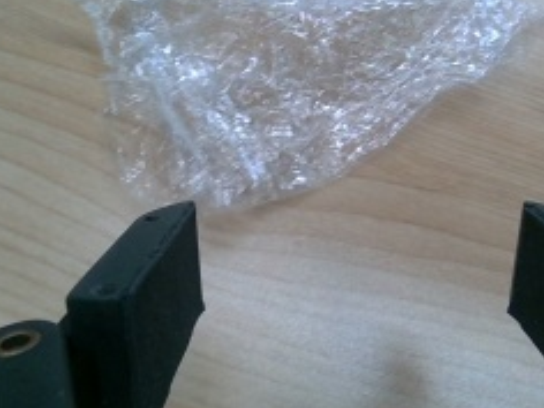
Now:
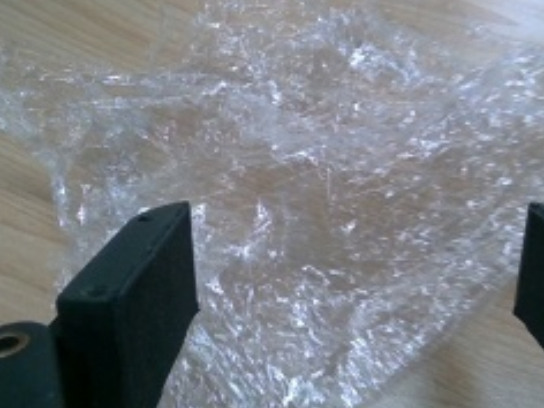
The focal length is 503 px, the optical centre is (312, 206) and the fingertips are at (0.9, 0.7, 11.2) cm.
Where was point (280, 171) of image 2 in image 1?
[270, 22]
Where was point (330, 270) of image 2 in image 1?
[307, 90]
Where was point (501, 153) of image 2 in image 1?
[437, 10]
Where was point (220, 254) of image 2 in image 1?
[226, 78]
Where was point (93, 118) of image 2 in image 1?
out of view
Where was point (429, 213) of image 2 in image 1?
[383, 52]
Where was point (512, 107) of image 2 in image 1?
out of view
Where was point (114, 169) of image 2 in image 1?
[143, 18]
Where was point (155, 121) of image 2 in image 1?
out of view
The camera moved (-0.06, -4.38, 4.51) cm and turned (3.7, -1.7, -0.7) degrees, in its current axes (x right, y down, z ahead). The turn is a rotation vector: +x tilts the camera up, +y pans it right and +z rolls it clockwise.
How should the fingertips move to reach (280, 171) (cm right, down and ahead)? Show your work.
Same point in image 1: (270, 22)
Lens distortion: small
With the camera's turn undone = (270, 22) rotated by (-3.7, 1.7, 0.7) degrees = (288, 58)
Disparity in y = 58 − 171 = -113 px
Pixels from centre = 58 − 206 = -148 px
Depth = (focal length × move down − pixels from centre × move ahead) / disparity = (503 × (-4.38) − (-148) × 4.51) / (-113) = (-2203.14 − (-667.48)) / (-113) = -1535.66 / (-113) = 13.6 cm
Right of the camera = (x − centre x) × depth / focal length = (280 − 312) × 13.6 / 503 = -0.9 cm
Down from the camera = (y − centre y) × depth / focal length = (171 − 206) × 13.6 / 503 = -0.9 cm
From the fingertips = (right, down, depth) − fingertips = (-0.9, -0.9, 13.6) − (0.9, 0.7, 11.2) = (-1.8, -1.6, 2.4) cm
Between the fingers? no
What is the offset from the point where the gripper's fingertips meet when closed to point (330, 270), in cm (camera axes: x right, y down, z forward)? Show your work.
Same point in image 1: (307, 90)
Lens distortion: small
With the camera's turn undone = (307, 90) rotated by (-3.7, 1.7, 0.7) degrees = (323, 124)
Disparity in y = 124 − 270 = -146 px
Pixels from centre = 124 − 206 = -82 px
Depth = (focal length × move down − pixels from centre × move ahead) / disparity = (503 × (-4.38) − (-82) × 4.51) / (-146) = (-2203.14 − (-369.82)) / (-146) = -1833.32 / (-146) = 12.6 cm
Right of the camera = (x − centre x) × depth / focal length = (330 − 312) × 12.6 / 503 = 0.5 cm
Down from the camera = (y − centre y) × depth / focal length = (270 − 206) × 12.6 / 503 = 1.6 cm
From the fingertips = (right, down, depth) − fingertips = (0.5, 1.6, 12.6) − (0.9, 0.7, 11.2) = (-0.4, 0.9, 1.4) cm
Between the fingers? maybe
